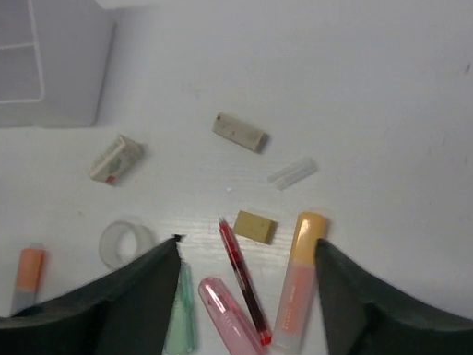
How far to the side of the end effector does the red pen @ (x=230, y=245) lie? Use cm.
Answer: 2.2 cm left
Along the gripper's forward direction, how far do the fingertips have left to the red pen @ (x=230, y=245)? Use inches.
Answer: 4.0 in
